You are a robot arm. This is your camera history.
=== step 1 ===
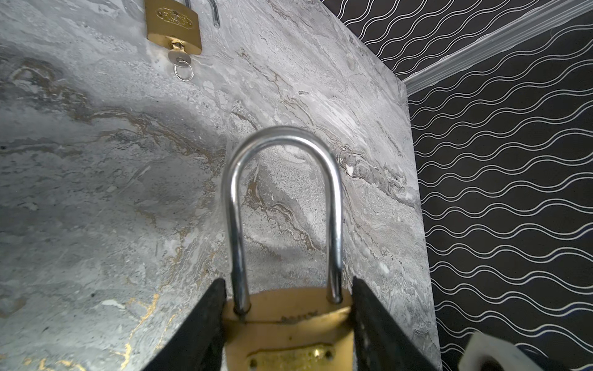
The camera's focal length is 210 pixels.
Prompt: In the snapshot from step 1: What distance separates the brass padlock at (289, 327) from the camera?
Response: ~67 mm.

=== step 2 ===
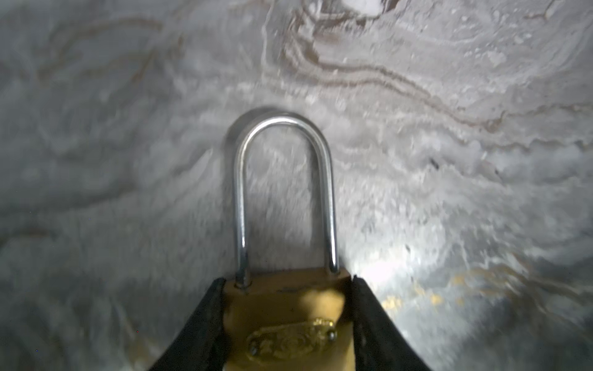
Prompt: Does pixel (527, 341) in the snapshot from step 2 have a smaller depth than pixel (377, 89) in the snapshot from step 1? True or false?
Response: True.

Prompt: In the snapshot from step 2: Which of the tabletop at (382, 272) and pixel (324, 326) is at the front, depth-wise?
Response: Pixel (324, 326).

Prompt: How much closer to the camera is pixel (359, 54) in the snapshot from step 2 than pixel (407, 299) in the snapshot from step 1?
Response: 301 mm.

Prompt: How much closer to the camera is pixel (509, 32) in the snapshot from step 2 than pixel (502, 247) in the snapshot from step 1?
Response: 330 mm.

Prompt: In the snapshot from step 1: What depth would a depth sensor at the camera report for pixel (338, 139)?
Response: ~362 mm.

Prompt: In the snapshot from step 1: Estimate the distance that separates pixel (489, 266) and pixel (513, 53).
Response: ~467 mm.

